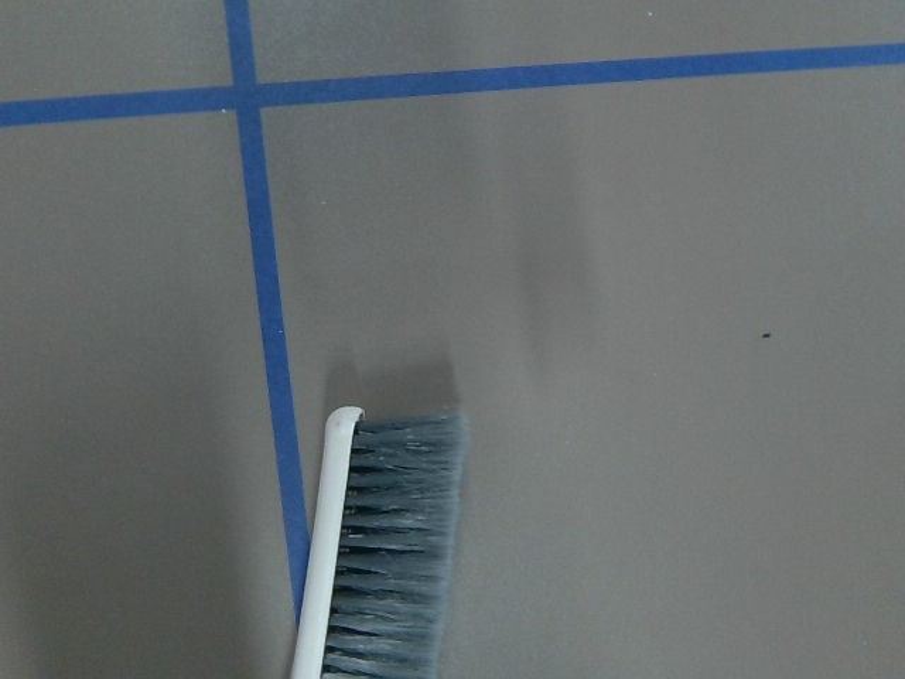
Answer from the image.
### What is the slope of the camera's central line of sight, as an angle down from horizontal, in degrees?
83°

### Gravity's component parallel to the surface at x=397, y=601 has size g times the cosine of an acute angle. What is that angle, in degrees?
81°

